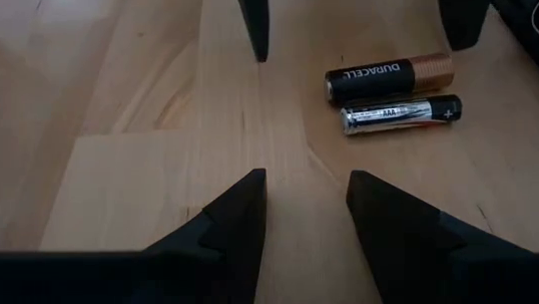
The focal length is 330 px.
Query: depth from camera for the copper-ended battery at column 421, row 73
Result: 12.3 centimeters, roughly.
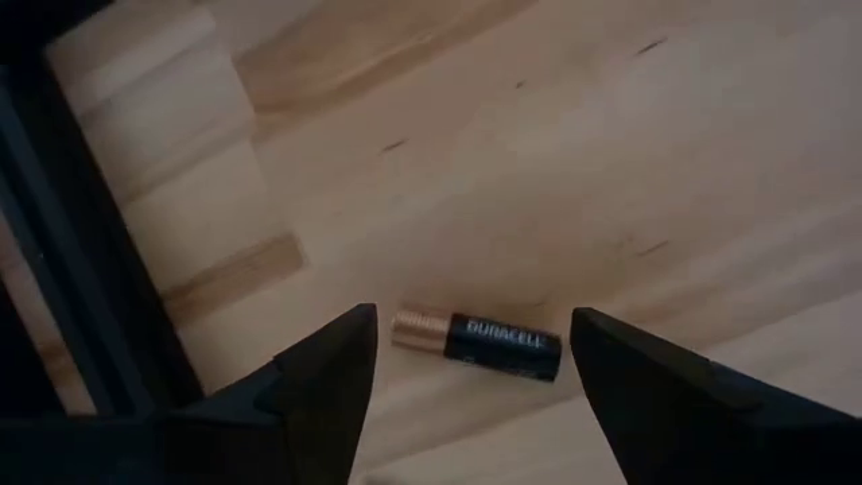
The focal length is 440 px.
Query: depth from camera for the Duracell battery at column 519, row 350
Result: 12.6 centimeters, roughly.
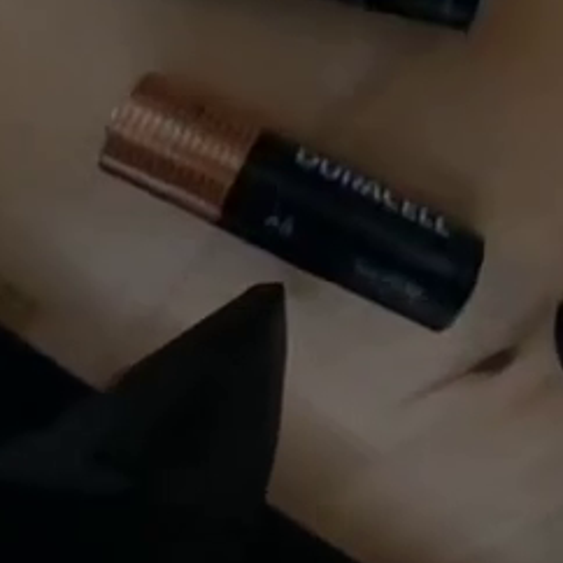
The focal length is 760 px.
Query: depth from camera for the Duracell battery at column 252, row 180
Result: 8.7 centimeters, roughly.
